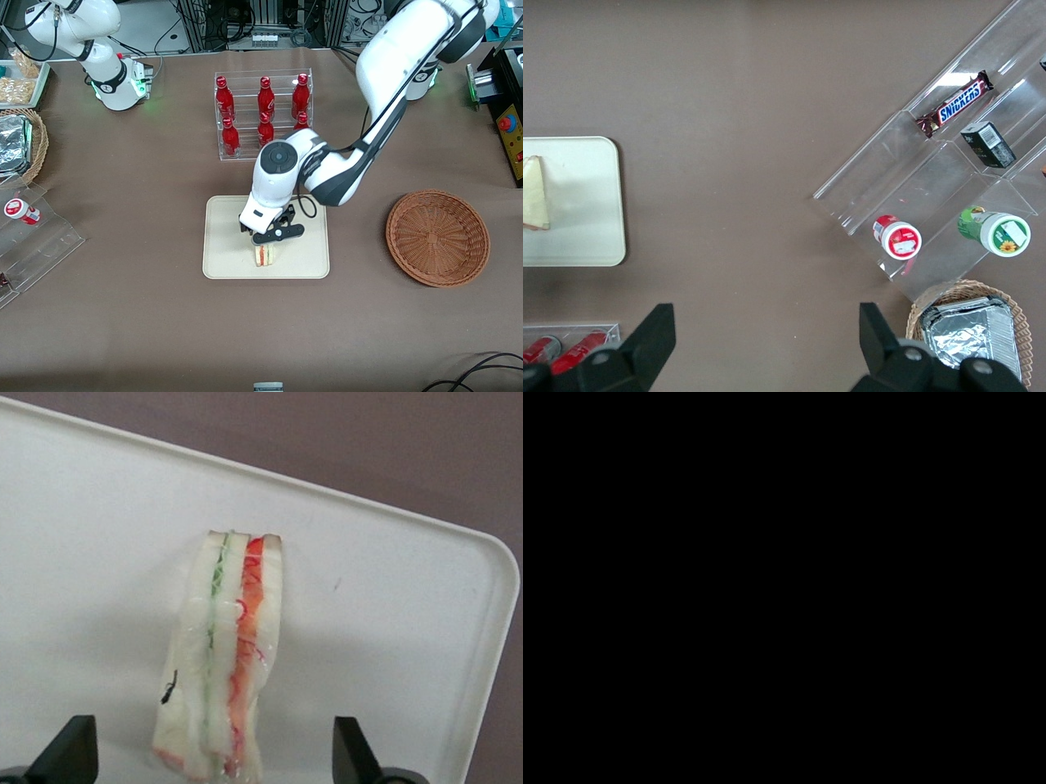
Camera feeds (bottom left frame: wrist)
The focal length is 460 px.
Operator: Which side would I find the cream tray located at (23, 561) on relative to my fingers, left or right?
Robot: Left
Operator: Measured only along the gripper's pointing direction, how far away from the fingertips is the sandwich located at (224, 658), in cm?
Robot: About 5.1 centimetres
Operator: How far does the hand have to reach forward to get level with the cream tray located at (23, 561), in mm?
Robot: About 119 millimetres
